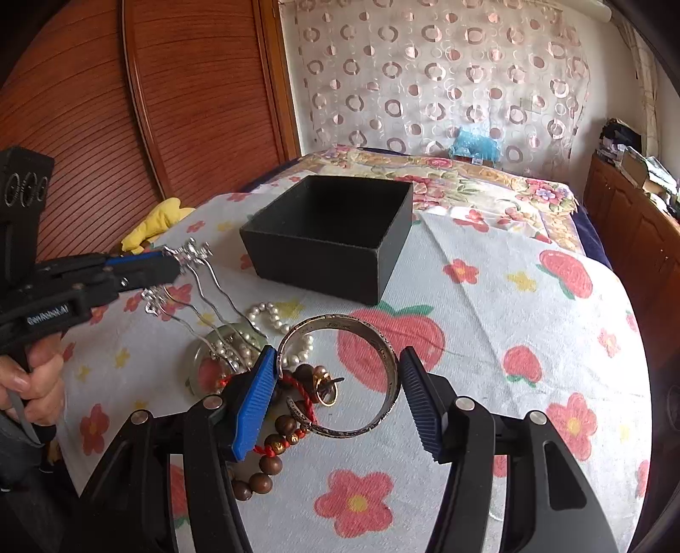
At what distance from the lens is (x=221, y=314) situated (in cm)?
22.6

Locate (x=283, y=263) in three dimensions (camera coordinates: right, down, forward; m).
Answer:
(-0.048, -0.020, 0.222)

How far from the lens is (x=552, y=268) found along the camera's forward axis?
0.713 ft

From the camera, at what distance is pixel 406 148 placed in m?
1.840

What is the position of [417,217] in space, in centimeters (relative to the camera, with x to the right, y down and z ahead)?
(9.7, -8.6, 30.7)

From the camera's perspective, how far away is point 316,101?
71.53 inches

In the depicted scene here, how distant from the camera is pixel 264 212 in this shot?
24.2cm

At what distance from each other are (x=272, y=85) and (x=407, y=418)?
145.4 cm

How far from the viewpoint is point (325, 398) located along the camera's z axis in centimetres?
15.3

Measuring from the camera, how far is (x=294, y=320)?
0.212 m

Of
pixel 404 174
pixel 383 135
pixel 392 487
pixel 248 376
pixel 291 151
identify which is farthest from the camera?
pixel 291 151

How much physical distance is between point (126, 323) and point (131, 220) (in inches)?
28.21

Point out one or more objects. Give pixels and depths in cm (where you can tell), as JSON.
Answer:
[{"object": "yellow plush toy", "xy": [157, 221], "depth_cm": 54.4}, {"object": "pale jade bangle", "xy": [204, 362]}, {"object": "pearl bracelet", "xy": [272, 319]}, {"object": "silver bangle", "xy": [340, 374]}, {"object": "wooden headboard", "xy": [128, 106]}, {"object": "silver hairpin", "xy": [194, 264]}]

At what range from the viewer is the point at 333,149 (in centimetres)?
135.4

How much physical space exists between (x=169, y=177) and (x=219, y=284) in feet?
2.627

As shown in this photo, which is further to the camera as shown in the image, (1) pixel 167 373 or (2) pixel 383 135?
(2) pixel 383 135

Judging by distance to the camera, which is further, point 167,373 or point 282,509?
point 167,373

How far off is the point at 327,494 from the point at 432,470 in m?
0.062
